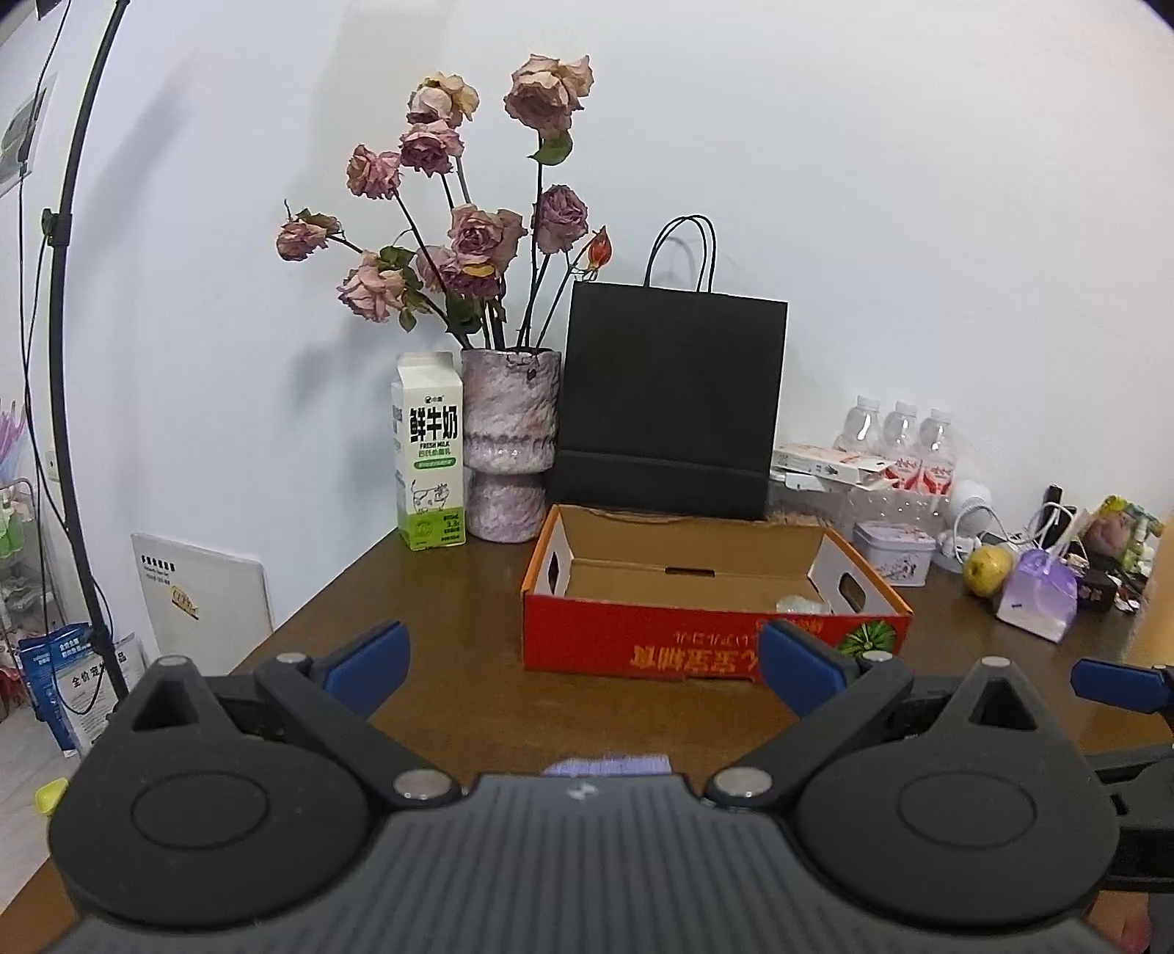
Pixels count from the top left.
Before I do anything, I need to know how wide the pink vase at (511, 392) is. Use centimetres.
~11 cm
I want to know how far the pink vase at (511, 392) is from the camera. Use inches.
~25 in
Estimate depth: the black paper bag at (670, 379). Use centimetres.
~61 cm
